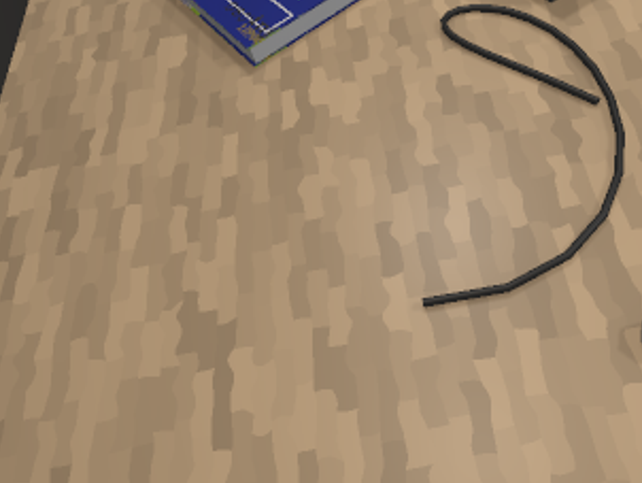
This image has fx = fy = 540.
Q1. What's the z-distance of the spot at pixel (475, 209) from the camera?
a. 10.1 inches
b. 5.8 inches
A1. a

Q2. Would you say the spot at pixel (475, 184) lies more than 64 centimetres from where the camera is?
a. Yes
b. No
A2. b

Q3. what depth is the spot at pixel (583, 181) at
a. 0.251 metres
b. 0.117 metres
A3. a

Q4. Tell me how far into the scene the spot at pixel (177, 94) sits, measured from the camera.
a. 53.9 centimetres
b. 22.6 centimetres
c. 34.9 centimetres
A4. c

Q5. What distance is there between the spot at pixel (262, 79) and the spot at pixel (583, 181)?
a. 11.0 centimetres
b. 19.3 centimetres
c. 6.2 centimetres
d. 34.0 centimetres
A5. b

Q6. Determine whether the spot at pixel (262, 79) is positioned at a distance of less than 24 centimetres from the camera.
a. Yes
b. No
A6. b

